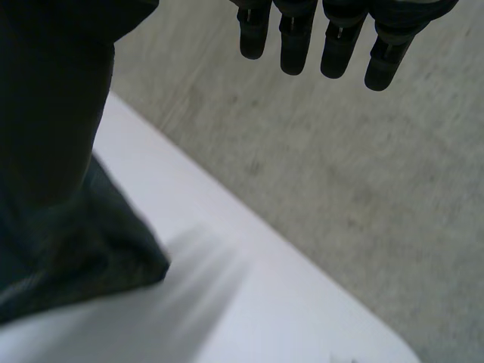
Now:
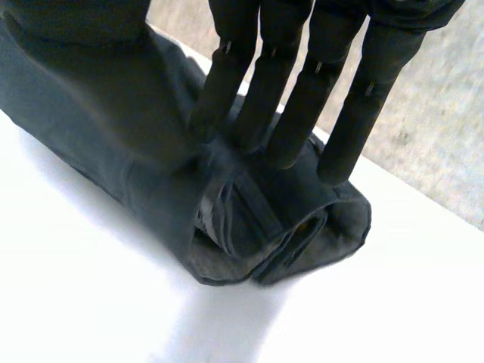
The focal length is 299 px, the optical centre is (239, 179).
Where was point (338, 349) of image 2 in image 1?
out of view
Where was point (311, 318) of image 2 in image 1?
out of view
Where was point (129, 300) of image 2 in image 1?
out of view
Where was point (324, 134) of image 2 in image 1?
[183, 155]
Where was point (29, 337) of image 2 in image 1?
out of view
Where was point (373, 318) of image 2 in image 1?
out of view
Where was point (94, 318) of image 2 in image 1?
out of view
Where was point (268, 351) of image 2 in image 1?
out of view
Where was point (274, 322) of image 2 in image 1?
out of view
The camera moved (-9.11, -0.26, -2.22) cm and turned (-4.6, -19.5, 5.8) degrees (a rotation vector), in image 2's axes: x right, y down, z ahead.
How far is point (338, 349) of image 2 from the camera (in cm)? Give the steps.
In image 1: out of view, so can't triangulate
Estimated depth ≈ 21.8 cm
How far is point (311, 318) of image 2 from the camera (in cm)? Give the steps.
In image 1: out of view, so can't triangulate
Estimated depth ≈ 23.1 cm
